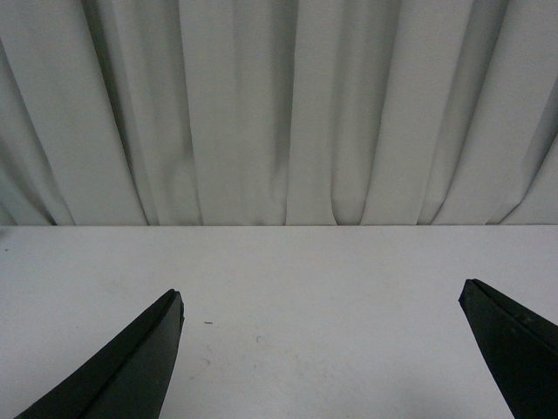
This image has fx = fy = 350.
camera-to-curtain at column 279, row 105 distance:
45 cm
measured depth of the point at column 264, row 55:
40 cm
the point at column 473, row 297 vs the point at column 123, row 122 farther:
The point at column 123, row 122
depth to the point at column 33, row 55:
40 cm
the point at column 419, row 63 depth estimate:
40 cm
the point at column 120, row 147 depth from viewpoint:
48 cm
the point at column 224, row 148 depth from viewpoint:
47 cm
